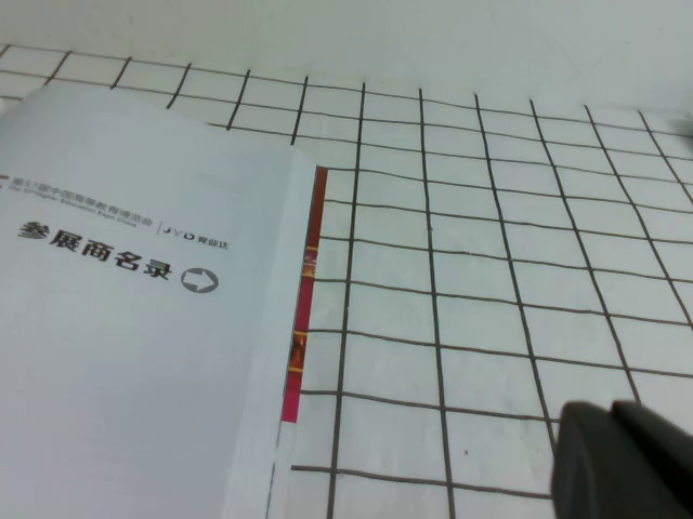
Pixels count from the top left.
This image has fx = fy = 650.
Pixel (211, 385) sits 11.1 inches from the camera.
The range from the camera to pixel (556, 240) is 16.6 inches.
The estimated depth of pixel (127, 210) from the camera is 14.3 inches.
